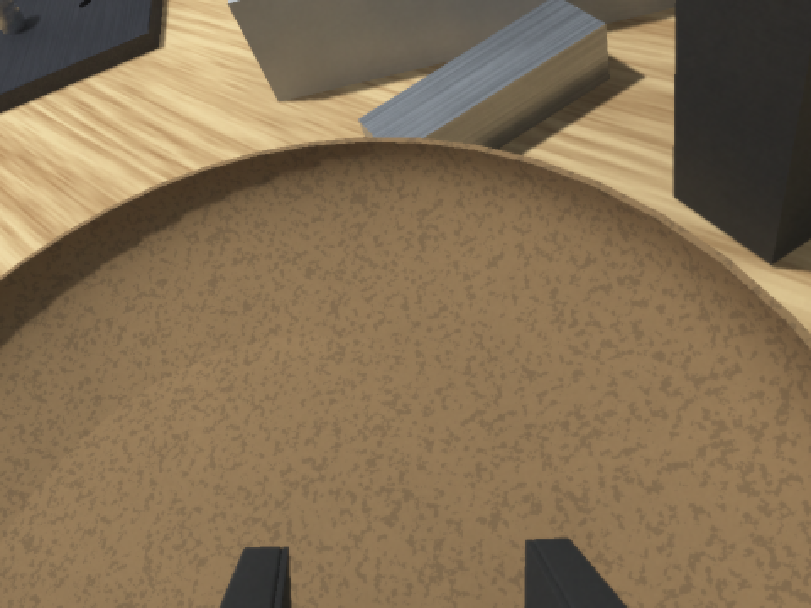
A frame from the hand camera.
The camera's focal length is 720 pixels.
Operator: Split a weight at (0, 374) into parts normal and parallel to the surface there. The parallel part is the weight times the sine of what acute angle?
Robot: 29 degrees
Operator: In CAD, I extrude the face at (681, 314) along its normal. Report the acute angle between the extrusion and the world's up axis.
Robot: 40 degrees
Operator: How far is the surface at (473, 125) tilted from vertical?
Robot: 0 degrees
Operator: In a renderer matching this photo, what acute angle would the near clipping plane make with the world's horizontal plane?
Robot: 39 degrees
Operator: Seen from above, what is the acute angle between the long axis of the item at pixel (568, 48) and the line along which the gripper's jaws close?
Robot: 25 degrees
